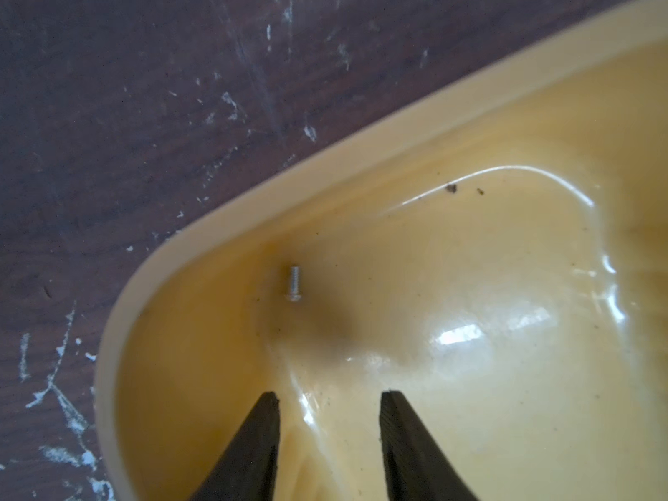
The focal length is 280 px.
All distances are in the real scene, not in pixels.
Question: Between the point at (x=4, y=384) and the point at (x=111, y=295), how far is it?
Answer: 8.3cm

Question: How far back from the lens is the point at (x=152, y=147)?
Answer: 11.5cm

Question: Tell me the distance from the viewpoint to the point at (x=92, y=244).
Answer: 12.5cm

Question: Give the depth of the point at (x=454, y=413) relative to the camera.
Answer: 12.3cm

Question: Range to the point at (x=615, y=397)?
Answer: 11.7cm

